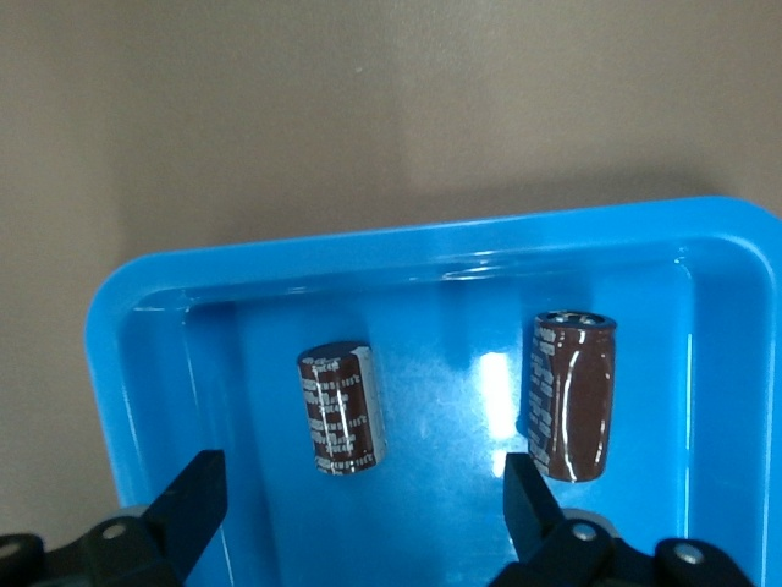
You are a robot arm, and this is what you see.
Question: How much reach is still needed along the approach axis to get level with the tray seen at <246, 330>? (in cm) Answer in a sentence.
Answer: Projected onto the approach axis, the distance from the fingertips to the tray seen at <246, 330> comes to 4.2 cm.

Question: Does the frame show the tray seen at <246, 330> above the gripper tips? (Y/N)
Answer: Y.

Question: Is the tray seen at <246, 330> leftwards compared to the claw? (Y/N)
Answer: Y.

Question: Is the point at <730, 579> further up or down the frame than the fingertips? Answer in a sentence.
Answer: The point at <730, 579> is further down in the frame.

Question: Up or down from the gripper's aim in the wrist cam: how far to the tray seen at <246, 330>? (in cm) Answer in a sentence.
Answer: Looking through the wrist camera, the vertical separation between the gripper's forward line and the tray seen at <246, 330> is 4.5 cm up.

